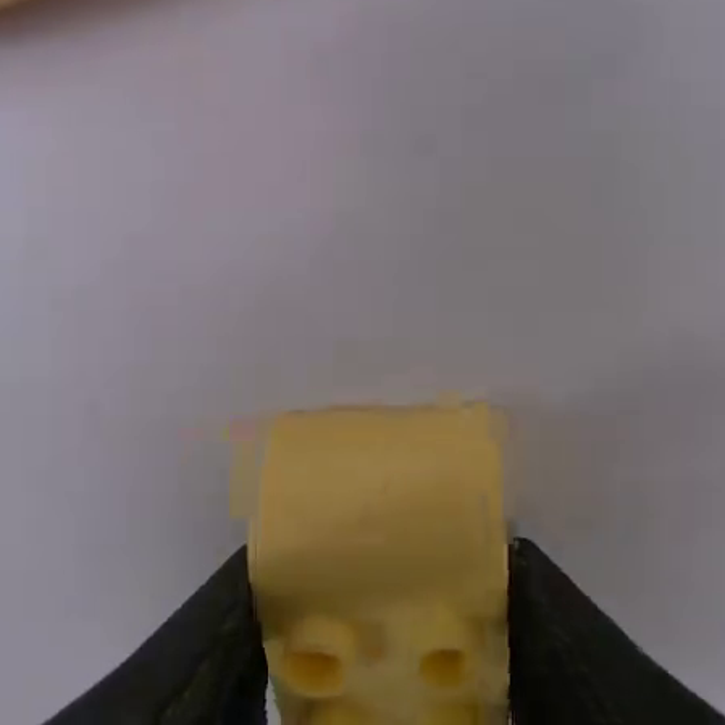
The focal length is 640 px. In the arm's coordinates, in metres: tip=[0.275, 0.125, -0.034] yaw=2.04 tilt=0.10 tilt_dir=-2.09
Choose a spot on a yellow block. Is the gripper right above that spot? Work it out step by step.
Yellow block: at (381, 507)
Going straight down, the gripper lands at: (390, 577)
Error right in the picture: about 0.000 m
Error up in the picture: about 0.021 m
Picture right, in the arm's axes = (cos(yaw), sin(yaw)) = (cos(2.04), sin(2.04)) = (-0.452, 0.892)
Picture up, in the arm's axes = (-sin(yaw), cos(yaw)) = (-0.892, -0.452)
Move = error right * picture right + error up * picture up = 0.000 * (-0.452, 0.892) + 0.021 * (-0.892, -0.452) = (-0.019, -0.009) m
Goal = tip + move = (0.275, 0.125) + (-0.019, -0.009) = (0.256, 0.116) m
Length of the move = sqrt((-0.019)^2 + (-0.009)^2) = 0.021 m
Lined up (within 0.02 m)? 0.021 >= 0.02, so no
